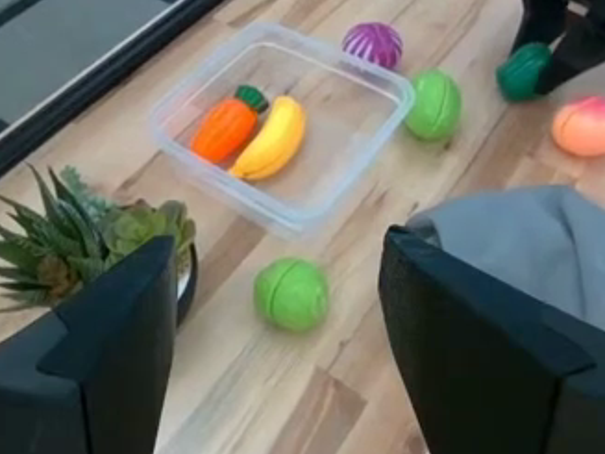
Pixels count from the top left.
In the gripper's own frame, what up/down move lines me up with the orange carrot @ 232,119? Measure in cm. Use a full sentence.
The up/down offset of the orange carrot @ 232,119 from the tool axis, in the tool frame, is 9.2cm down.
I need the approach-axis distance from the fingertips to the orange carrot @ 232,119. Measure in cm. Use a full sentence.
For the fingertips to be even with the orange carrot @ 232,119, the arm must advance 39.5cm.
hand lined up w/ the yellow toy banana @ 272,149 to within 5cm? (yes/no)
No
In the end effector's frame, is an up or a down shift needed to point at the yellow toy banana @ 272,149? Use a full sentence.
For pointing at the yellow toy banana @ 272,149, the required vertical shift in the gripper frame is down.
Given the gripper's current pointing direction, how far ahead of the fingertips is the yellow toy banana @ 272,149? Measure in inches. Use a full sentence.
Measured along the approach axis, the fingertips are short of the yellow toy banana @ 272,149 by 14.7in.
